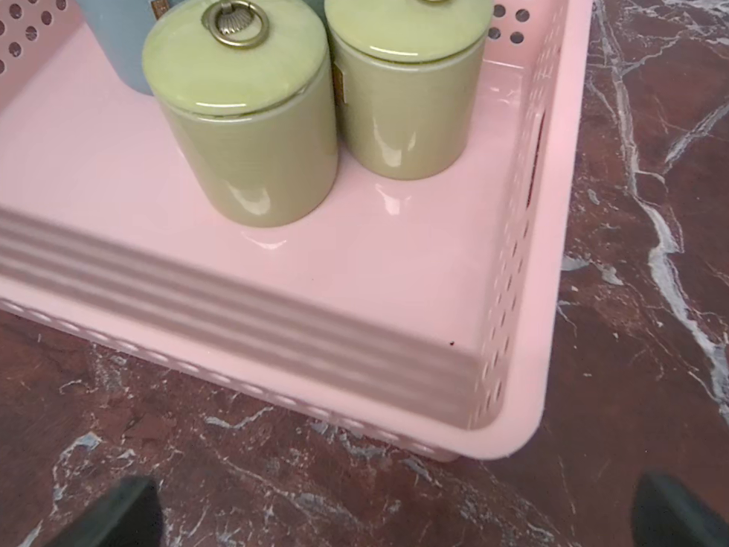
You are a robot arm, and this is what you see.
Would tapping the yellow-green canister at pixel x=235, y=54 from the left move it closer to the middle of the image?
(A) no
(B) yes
(B)
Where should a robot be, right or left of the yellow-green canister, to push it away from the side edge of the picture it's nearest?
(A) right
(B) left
(B)
